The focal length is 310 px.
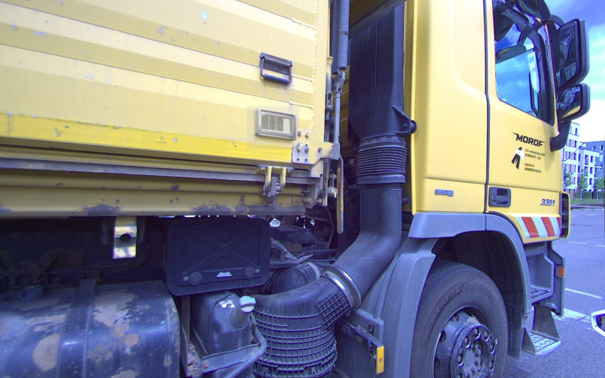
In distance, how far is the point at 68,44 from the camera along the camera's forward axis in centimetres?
106

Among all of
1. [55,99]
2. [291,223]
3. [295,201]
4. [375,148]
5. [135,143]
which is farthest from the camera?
[291,223]

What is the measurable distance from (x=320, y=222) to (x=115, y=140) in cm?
180

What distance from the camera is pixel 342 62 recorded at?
118 centimetres

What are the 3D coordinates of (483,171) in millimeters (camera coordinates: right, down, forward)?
(1088, -117, 1885)

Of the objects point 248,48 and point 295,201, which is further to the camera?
point 295,201

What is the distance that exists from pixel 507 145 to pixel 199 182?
1.94 m

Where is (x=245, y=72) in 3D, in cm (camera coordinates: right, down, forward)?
(-22, -42, 115)

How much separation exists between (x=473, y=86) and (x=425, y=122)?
331 millimetres

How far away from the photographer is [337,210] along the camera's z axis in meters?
2.29

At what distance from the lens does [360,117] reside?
179 cm

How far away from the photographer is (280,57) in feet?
3.83

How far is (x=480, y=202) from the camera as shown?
177 cm

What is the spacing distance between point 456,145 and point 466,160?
0.33 ft

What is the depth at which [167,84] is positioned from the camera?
1266 mm

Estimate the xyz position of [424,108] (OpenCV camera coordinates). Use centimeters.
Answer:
(58, -39, 151)

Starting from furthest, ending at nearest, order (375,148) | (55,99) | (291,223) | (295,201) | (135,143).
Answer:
(291,223) > (295,201) > (375,148) > (135,143) > (55,99)

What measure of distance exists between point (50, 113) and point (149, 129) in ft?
1.00

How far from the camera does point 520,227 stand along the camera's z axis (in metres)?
2.14

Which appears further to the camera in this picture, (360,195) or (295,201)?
(295,201)

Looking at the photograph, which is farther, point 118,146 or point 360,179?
point 360,179

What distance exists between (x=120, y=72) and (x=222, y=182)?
55 centimetres

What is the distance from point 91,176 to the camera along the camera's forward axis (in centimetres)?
105
